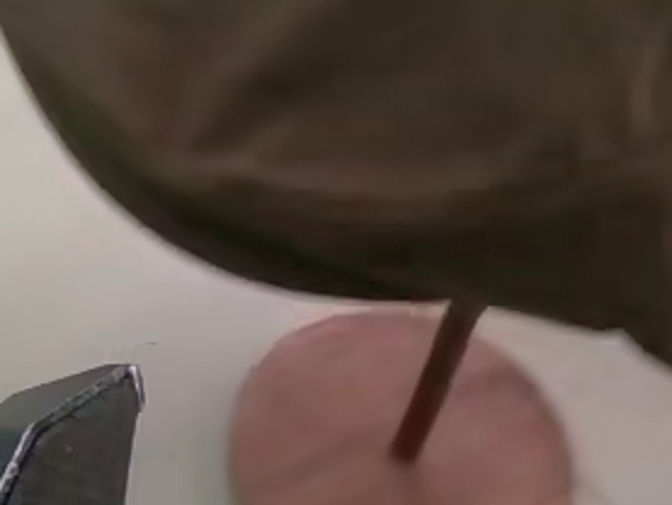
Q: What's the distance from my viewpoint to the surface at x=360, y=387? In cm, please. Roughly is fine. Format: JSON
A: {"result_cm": 40}
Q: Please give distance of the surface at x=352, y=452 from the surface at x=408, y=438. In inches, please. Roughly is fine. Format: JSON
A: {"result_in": 1}
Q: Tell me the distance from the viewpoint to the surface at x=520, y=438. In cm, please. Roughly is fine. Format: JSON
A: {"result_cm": 40}
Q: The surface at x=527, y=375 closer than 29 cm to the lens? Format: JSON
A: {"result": false}
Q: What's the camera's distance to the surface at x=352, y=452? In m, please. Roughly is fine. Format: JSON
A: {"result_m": 0.38}
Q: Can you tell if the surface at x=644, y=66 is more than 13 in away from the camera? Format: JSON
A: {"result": false}
